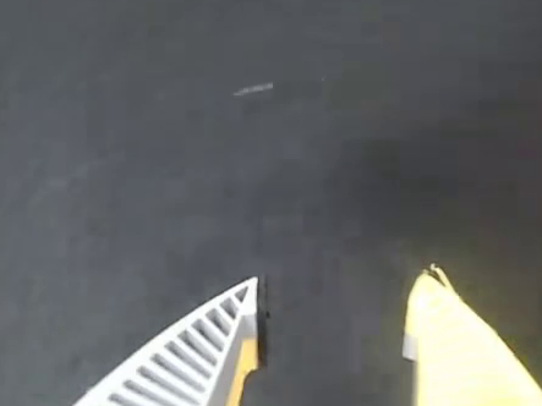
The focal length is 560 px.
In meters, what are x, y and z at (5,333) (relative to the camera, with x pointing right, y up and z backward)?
(-0.083, -0.041, -0.178)

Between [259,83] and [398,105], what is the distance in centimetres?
4.1

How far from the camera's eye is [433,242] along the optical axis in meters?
0.166

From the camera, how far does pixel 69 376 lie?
17.9cm

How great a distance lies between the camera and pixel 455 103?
160mm

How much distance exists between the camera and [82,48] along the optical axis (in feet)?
0.536

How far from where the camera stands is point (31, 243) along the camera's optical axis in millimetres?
173

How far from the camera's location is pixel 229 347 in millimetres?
101

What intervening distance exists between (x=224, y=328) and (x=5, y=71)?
108 mm

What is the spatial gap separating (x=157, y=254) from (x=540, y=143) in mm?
118

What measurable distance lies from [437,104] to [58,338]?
13.6cm

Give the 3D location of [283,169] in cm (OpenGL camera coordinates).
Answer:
(0.4, 1.0, -16.5)

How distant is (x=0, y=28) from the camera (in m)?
0.164

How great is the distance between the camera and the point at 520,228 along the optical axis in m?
0.164

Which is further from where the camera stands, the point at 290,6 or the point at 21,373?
the point at 21,373

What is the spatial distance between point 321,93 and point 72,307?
0.330 feet

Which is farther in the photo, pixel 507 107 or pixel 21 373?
pixel 21 373

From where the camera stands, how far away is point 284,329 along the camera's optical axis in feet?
0.566

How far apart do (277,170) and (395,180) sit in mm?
35

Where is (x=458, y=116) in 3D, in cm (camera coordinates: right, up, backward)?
(5.4, 2.5, -16.1)
